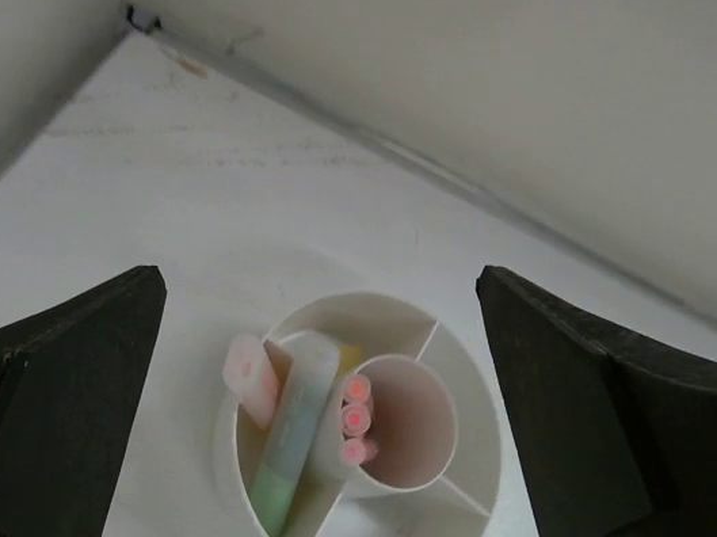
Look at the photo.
Distance of the pale green bar at [290, 435] from the gripper fingertips?
roughly 137 mm

